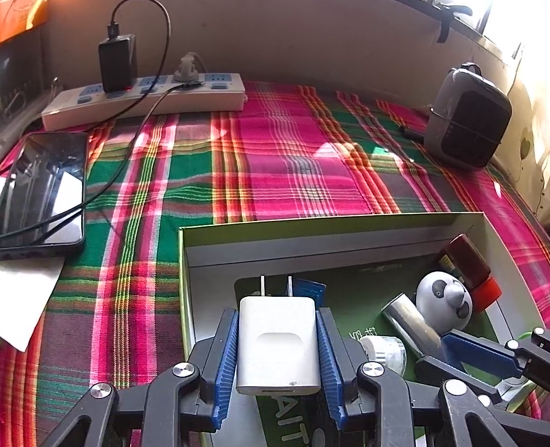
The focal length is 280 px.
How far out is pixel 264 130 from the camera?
0.932 ft

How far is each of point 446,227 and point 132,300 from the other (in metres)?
0.23

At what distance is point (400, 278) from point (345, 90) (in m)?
0.39

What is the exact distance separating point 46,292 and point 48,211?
59mm

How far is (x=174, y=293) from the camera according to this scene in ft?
0.47

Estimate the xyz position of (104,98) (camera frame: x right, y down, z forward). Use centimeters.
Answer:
(-19.3, -14.6, 25.3)

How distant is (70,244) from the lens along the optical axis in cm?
14.2

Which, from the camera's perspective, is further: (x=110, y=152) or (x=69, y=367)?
(x=110, y=152)

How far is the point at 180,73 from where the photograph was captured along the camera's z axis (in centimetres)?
29.2

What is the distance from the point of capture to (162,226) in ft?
0.57

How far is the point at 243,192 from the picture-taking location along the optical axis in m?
0.21

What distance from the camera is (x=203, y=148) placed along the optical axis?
24.0 cm

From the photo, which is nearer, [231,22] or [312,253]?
[312,253]

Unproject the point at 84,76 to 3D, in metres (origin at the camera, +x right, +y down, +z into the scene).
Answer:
(-0.330, -0.265, 0.357)

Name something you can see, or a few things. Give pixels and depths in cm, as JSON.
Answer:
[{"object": "white USB charger plug", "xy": [276, 346], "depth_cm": 9.8}, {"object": "power strip", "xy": [144, 99], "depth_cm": 26.4}, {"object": "phone", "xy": [41, 194], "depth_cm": 15.2}, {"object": "open green-rimmed box", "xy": [321, 231], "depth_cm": 16.0}]

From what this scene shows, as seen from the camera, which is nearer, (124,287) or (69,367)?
(69,367)

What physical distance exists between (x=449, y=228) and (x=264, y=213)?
151mm

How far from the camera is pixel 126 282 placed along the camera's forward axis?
5.63 inches
